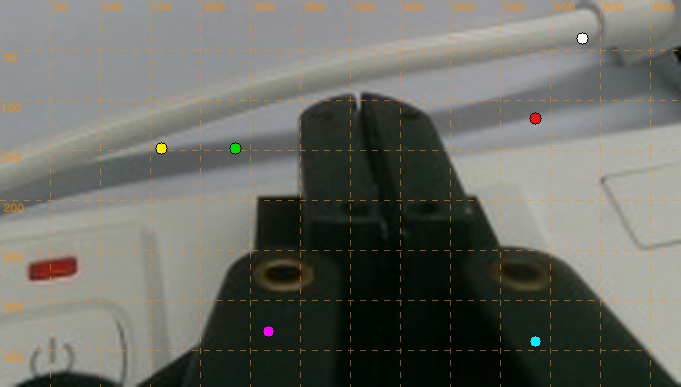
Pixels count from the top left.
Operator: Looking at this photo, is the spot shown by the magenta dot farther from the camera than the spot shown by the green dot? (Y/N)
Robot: N
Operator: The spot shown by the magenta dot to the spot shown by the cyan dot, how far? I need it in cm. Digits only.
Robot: 2.2
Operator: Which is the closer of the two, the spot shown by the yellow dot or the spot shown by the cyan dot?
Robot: spot shown by the cyan dot
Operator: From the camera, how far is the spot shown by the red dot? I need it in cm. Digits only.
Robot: 16.4
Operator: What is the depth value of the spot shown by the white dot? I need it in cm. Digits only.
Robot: 14.9
